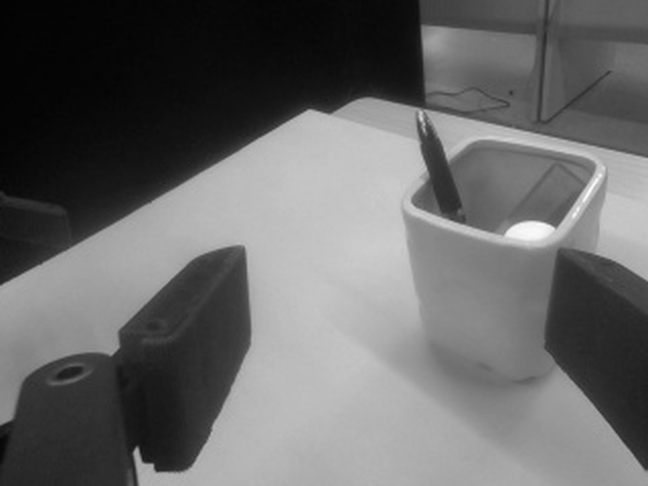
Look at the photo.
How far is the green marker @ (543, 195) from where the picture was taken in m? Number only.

0.218

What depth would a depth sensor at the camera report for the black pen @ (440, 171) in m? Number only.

0.226

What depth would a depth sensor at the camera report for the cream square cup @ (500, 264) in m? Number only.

0.189

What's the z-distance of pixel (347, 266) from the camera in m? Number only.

0.359

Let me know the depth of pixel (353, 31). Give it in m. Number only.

1.192

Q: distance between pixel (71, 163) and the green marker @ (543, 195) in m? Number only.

0.795

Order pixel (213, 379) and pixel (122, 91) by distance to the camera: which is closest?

pixel (213, 379)

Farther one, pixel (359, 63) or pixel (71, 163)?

pixel (359, 63)

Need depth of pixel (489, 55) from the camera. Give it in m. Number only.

2.263

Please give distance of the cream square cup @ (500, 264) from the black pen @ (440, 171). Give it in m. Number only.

0.062

